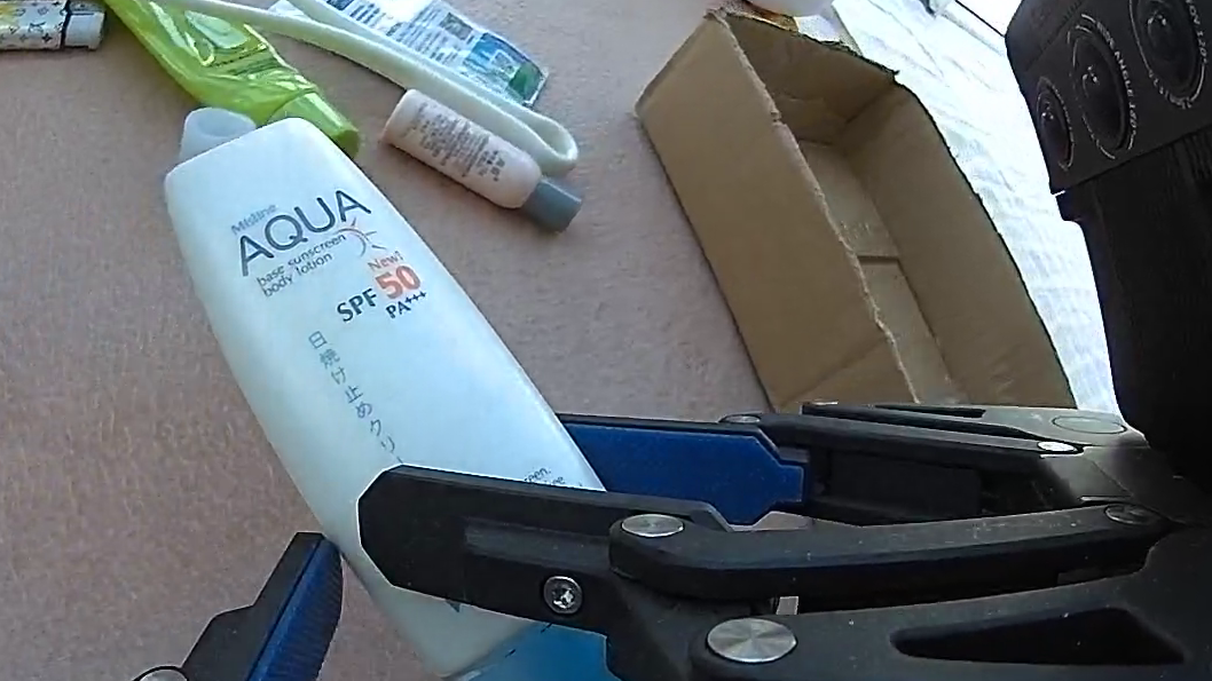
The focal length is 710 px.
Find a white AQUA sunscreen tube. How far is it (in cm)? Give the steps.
Position in the image: (362, 357)
Opposite edges: (309, 507), (513, 357)
Size in pixels = sqrt((513 - 309)**2 + (507 - 357)**2) = 253 px
Actual size ~ 4.5 cm
Distance from the camera = focal length * actual size / size in pixels = 710 * 4.5 / 253 = 12.6 cm
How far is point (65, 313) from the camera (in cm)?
16.4
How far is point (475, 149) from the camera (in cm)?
22.8
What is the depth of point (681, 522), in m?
0.078
